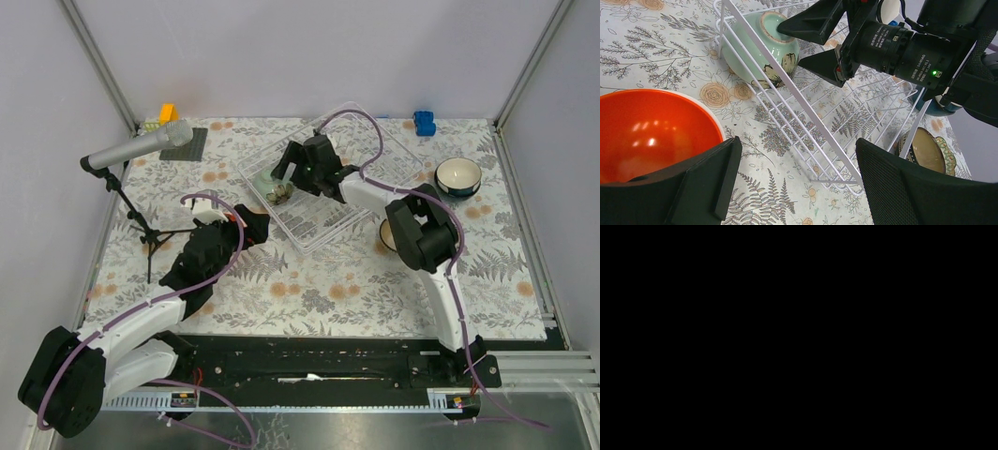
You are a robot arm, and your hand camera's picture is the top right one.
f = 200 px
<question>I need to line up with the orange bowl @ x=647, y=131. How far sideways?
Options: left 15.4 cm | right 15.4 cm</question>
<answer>left 15.4 cm</answer>
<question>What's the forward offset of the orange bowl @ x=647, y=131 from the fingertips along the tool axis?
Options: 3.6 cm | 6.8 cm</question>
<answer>3.6 cm</answer>
